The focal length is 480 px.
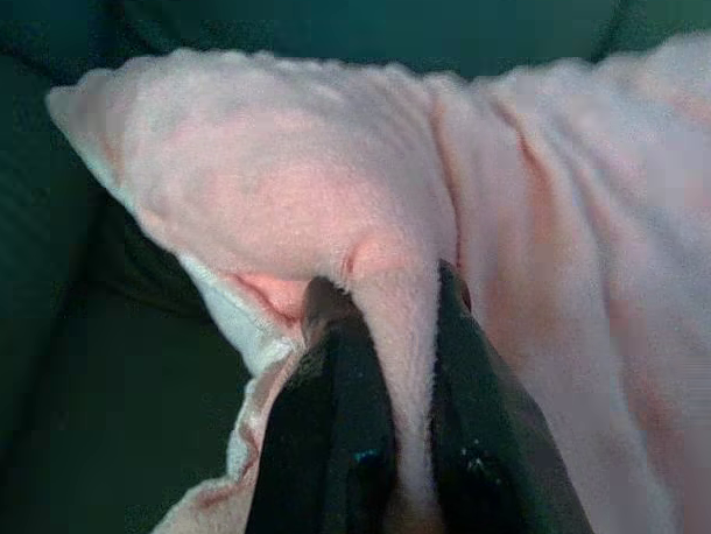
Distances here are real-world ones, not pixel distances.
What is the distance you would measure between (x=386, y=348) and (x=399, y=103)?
0.313 ft

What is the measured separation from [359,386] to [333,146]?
4.9cm

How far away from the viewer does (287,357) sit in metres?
0.104

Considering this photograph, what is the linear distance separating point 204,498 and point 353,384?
0.128 ft

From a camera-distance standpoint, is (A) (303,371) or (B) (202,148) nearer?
(A) (303,371)

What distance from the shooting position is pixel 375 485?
5.7 centimetres

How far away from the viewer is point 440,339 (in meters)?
0.066

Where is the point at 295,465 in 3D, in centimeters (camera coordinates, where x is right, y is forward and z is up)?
(-0.7, 5.6, -2.4)

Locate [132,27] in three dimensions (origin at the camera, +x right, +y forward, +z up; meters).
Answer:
(-0.198, 0.409, 0.213)

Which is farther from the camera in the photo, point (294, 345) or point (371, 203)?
point (294, 345)

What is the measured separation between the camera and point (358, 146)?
0.092 m

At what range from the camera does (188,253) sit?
0.405 feet

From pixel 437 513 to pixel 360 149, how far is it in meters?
0.063

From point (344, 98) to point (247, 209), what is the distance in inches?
1.78

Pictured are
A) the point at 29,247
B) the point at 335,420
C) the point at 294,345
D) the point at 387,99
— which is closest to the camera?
the point at 335,420

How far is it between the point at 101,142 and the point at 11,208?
21.2cm

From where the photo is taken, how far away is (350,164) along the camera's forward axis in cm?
8.5

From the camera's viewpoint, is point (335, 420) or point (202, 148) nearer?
point (335, 420)

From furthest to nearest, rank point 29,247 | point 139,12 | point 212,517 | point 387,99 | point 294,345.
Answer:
point 139,12, point 29,247, point 387,99, point 294,345, point 212,517

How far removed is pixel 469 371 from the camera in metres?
0.063

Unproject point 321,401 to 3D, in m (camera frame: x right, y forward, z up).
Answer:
(-0.004, 0.061, -0.017)

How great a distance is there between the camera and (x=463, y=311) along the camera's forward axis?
0.228 ft

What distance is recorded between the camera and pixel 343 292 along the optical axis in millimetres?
74
